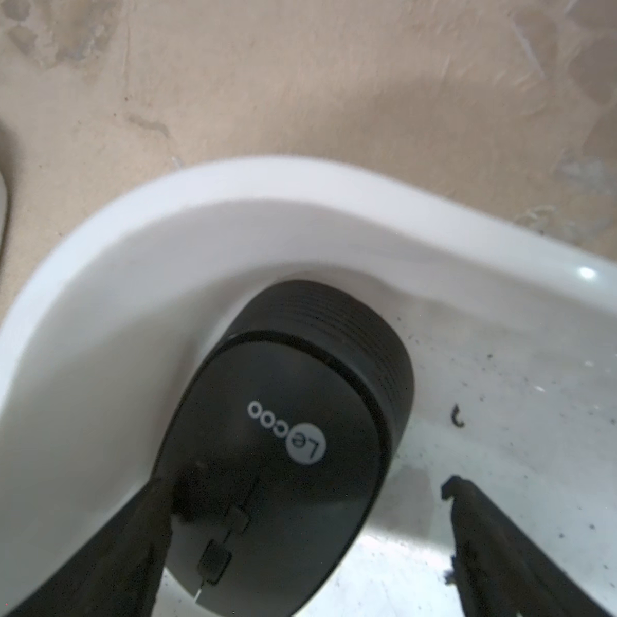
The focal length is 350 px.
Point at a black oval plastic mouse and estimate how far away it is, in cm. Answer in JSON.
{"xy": [281, 440], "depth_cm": 8.4}
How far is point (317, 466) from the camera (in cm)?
8.4
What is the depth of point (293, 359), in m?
0.084
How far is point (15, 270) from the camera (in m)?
0.137
